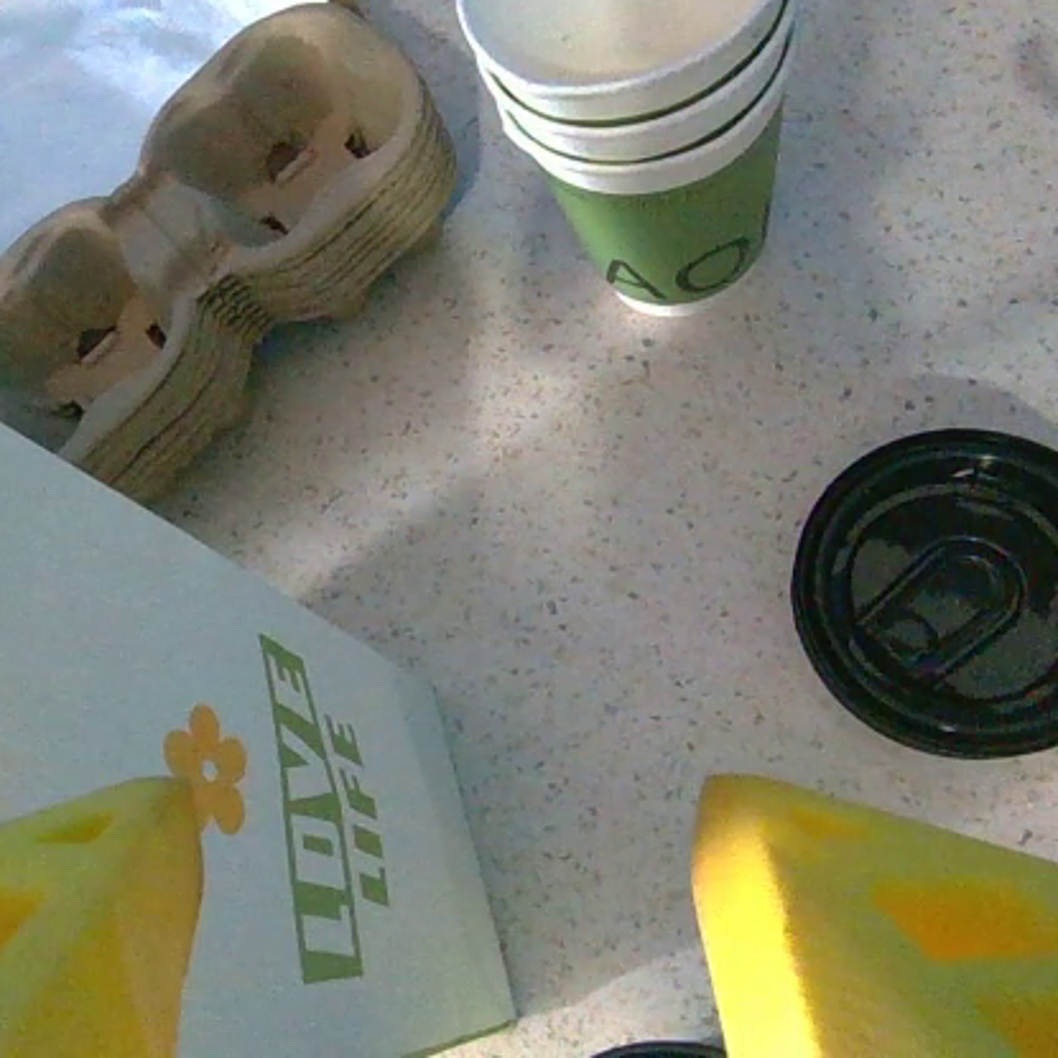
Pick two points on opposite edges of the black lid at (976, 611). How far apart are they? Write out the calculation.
Real size ≈ 8.9 cm
Endpoints: (976, 432), (976, 755)
Size in pixels = 755 - 432 = 323 px
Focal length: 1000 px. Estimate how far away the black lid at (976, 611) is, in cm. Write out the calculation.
Depth = focal length · real size / size in pixels = 1000 · 8.9 / 323 = 27.6 cm
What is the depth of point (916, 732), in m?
0.274
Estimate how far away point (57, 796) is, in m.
0.146
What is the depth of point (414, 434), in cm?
39.3
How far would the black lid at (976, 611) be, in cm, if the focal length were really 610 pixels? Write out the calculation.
Depth = focal length · real size / size in pixels = 610 · 8.9 / 323 = 16.8 cm
